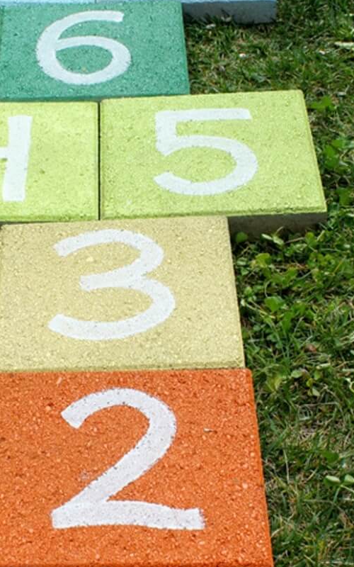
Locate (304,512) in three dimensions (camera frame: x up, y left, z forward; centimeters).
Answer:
(-51, -28, 231)

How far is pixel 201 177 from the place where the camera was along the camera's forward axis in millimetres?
2961

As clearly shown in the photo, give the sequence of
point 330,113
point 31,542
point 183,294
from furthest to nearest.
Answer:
point 330,113 → point 183,294 → point 31,542

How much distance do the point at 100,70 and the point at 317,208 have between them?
91cm

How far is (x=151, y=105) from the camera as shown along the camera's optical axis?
3.21 m

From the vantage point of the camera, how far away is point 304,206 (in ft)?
9.50

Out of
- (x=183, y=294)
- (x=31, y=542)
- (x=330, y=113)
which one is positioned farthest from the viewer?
(x=330, y=113)

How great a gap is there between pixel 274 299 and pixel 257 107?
77 centimetres

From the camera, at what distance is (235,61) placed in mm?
3497

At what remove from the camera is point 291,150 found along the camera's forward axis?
307cm

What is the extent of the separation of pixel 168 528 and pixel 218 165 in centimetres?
122

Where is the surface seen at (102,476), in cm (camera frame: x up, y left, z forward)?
(-42, 16, 222)

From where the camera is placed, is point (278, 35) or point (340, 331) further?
point (278, 35)

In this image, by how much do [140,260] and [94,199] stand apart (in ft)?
0.94

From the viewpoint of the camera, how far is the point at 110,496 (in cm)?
219

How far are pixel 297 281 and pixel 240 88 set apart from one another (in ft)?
2.84

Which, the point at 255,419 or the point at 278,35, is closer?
the point at 255,419

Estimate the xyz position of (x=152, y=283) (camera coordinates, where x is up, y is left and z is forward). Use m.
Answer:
(0.00, 0.06, 2.65)

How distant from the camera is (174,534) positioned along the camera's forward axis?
2.13m

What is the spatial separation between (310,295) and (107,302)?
563 millimetres

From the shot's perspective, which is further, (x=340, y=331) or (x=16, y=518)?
(x=340, y=331)

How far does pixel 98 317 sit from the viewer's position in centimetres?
256

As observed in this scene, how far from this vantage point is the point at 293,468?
7.89ft
